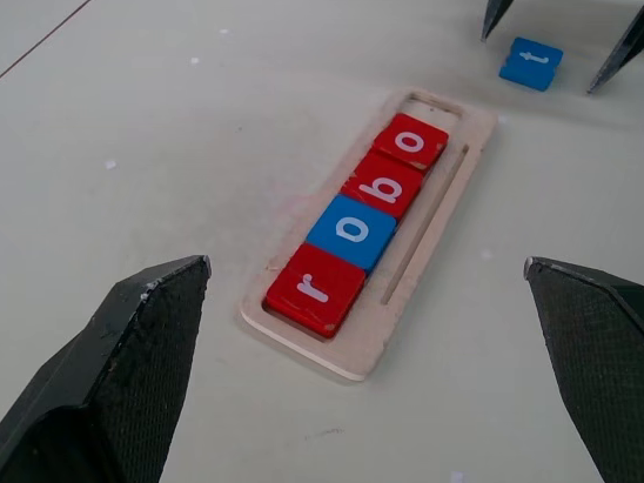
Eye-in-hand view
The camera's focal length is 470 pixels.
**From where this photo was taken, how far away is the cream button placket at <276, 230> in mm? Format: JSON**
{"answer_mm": null}

**For this image, determine the depth of pixel <273, 111>. [mm] Format: JSON**
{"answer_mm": 255}

**Work out how far the tray at <451, 202> is from the camera's viewpoint. [mm] Format: JSON**
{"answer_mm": 222}

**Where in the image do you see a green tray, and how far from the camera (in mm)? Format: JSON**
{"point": null, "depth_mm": null}

